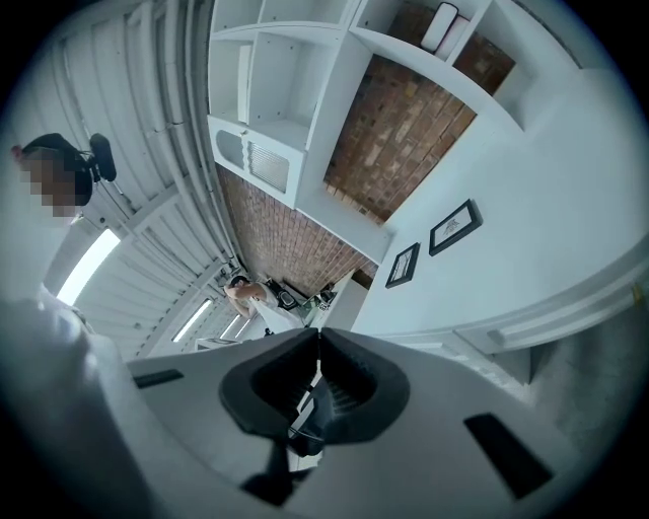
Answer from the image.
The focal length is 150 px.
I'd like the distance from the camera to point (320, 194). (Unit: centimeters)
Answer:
84.6 cm.
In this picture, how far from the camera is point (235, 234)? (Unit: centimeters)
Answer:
252.1 cm.
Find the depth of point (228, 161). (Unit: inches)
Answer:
28.4 in.
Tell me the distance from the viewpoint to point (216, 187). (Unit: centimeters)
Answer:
160.9 cm.
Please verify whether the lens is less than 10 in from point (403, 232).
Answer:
No.
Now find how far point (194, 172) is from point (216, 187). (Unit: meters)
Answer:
0.454 m.
